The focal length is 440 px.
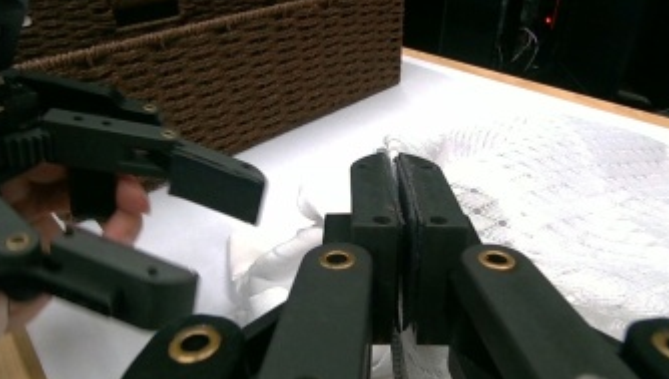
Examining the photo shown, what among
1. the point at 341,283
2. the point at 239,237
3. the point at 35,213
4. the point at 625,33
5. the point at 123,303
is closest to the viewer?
the point at 341,283

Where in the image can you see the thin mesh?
(579, 205)

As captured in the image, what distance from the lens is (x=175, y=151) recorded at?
7.07 inches

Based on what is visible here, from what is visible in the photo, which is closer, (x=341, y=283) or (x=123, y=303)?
(x=341, y=283)

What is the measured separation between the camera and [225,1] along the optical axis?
1.948ft

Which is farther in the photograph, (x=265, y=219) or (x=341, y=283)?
(x=265, y=219)

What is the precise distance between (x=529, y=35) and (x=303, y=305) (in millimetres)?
1973

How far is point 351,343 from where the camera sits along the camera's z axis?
55mm

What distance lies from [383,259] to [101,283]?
91mm

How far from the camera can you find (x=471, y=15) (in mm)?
1436

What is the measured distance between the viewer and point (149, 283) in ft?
0.42

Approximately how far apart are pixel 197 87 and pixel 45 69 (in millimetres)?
101

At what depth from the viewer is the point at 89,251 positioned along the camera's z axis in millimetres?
129

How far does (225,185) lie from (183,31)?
193 mm

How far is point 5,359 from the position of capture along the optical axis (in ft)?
0.82

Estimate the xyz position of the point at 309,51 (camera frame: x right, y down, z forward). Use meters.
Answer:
(-0.023, -0.130, 0.407)

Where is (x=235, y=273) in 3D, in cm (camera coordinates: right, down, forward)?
(-6.1, 5.2, 27.7)

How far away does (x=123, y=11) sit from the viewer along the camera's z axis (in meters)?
0.54
